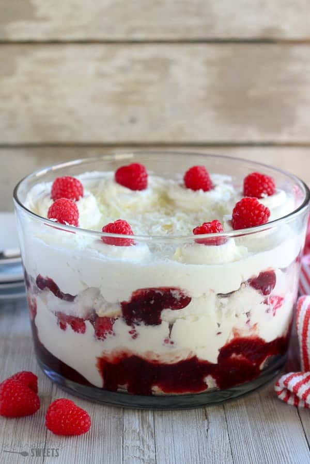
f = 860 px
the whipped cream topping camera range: 24.1in
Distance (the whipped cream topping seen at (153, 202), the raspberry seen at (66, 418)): 7.1in
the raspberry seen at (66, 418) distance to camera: 19.7in
